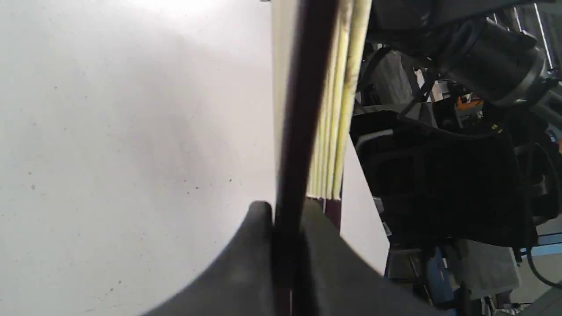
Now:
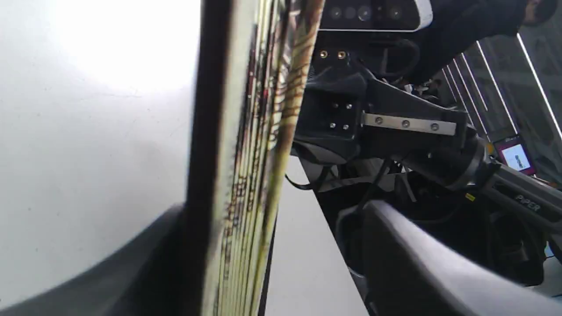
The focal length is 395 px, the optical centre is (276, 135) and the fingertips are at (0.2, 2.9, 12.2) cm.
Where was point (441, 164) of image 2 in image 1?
[491, 76]
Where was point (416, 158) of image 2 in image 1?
[466, 68]
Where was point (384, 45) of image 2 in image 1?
out of view
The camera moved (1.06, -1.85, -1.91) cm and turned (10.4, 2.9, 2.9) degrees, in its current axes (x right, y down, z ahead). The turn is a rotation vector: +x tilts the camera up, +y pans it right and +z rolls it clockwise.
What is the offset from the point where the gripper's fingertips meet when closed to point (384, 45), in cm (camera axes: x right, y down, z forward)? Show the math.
Same point in image 1: out of view, so can't triangulate
Estimated depth ≈ 26.1 cm
Right of the camera = (x - centre x) · depth / focal length = (384 - 276) · 26.1 / 395 = 7.1 cm
Down from the camera = (y - centre y) · depth / focal length = (45 - 135) · 26.1 / 395 = -5.9 cm
Offset = (right, down, depth) - fingertips = (7.1, -5.9, 26.1) - (0.2, 2.9, 12.2) = (6.9, -8.8, 13.9) cm
Would the fingertips close on that exact spot? no
